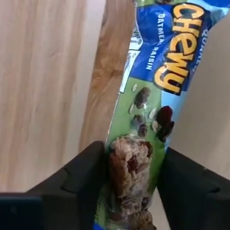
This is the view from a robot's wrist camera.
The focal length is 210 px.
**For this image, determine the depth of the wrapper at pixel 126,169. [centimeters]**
8.4 cm

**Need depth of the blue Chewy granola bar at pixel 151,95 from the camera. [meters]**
0.081 m

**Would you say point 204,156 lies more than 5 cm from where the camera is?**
yes

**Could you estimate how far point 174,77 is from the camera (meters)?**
0.079 m

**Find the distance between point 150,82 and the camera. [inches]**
3.2 in

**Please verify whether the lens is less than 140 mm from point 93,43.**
yes

